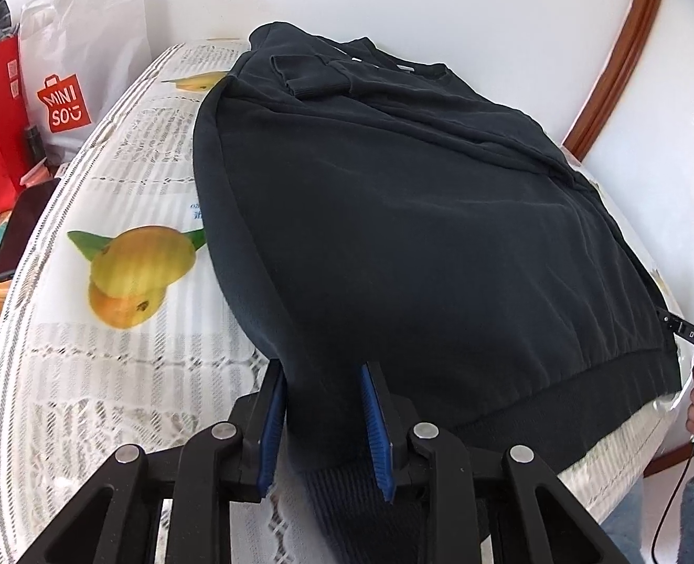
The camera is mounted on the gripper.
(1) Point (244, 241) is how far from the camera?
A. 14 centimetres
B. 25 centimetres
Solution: A. 14 centimetres
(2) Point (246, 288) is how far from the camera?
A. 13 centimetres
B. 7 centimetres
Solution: A. 13 centimetres
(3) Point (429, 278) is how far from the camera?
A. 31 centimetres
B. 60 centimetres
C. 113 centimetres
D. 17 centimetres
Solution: D. 17 centimetres
